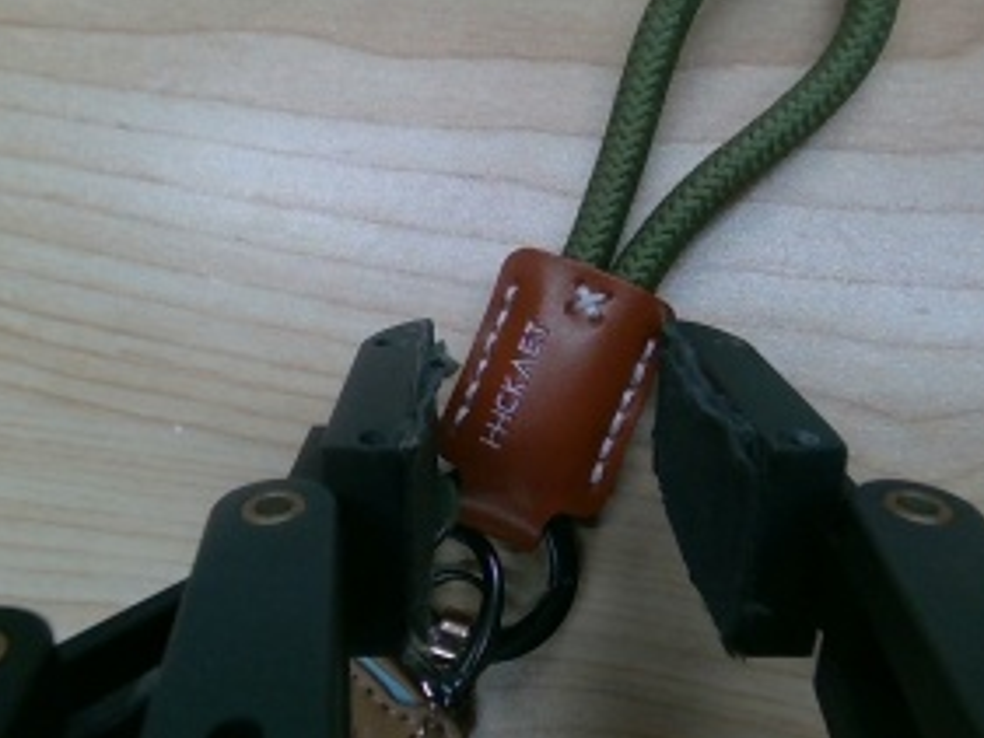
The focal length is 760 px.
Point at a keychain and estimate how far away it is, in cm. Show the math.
Position in the image: (537, 417)
Edge pixels: (501, 271), (656, 358)
Apparent span = √((656 - 501)² + (358 - 271)²) = 178 px
Physical span ≈ 2.5 cm
Depth = focal length · physical span / apparent span = 760 · 2.5 / 178 = 10.7 cm
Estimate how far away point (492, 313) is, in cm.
10.7
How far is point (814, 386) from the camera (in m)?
0.108
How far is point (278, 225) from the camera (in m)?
0.124
